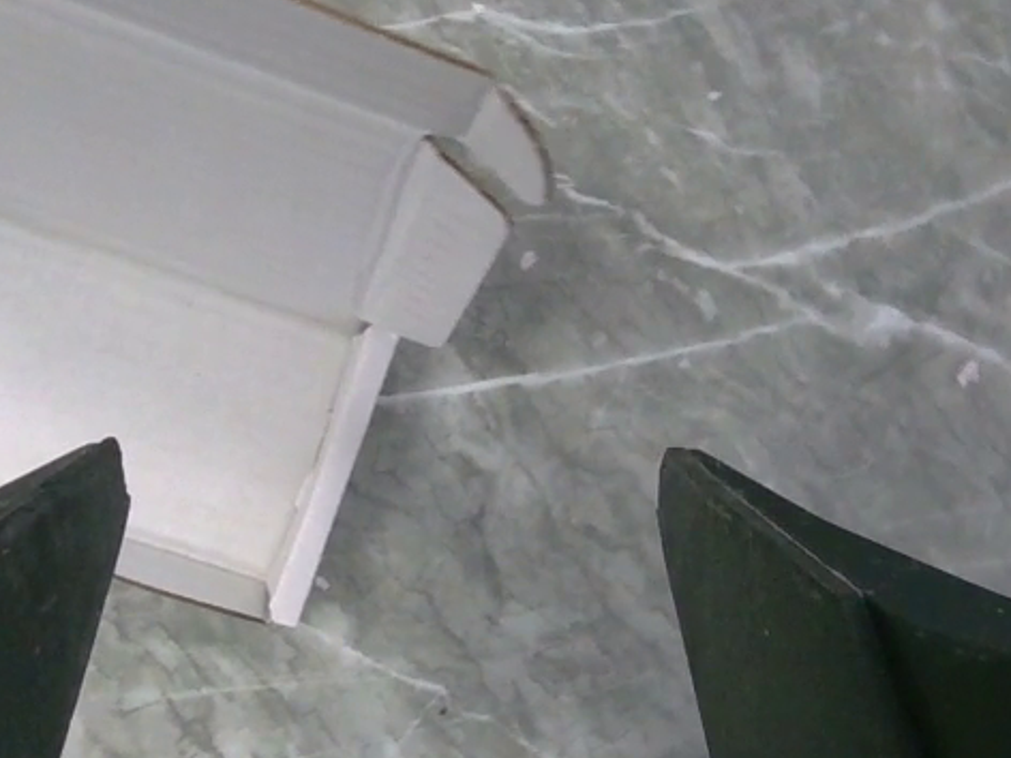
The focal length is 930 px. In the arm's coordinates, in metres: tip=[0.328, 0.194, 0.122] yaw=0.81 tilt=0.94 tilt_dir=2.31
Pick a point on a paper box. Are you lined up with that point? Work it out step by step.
Paper box: pixel (168, 221)
Where the gripper would land, going straight down: (369, 446)
Offset right in the picture ~ -0.049 m
Offset up in the picture ~ 0.054 m
Picture right, in the arm's axes = (cos(yaw), sin(yaw)) = (cos(0.81), sin(0.81)) = (0.689, 0.724)
Picture up, in the arm's axes = (-sin(yaw), cos(yaw)) = (-0.724, 0.689)
Move = offset right * picture right + offset up * picture up = -0.049 * (0.689, 0.724) + 0.054 * (-0.724, 0.689) = (-0.073, 0.002) m
Goal = tip + move = (0.328, 0.194) + (-0.073, 0.002) = (0.255, 0.196) m
Length of the move = sqrt((-0.073)**2 + 0.002**2) = 0.073 m
Lined up (within 0.02 m)? 0.073 >= 0.02, so no
